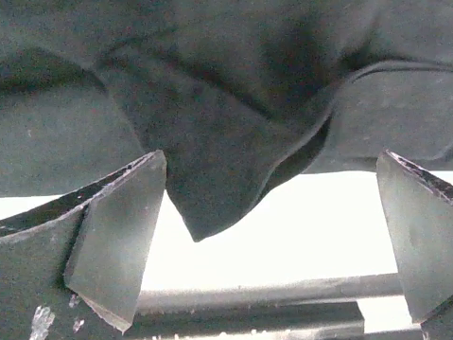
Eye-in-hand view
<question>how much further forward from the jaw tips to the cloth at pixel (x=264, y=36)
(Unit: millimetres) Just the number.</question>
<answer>61</answer>
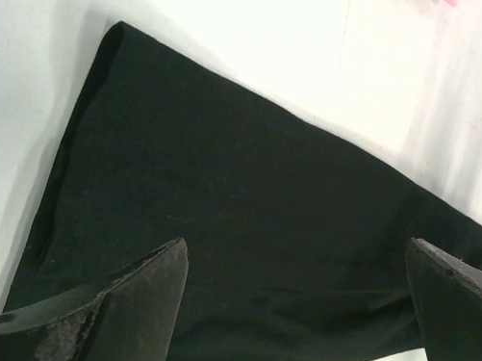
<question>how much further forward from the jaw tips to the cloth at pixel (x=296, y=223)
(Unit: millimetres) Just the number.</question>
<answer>103</answer>
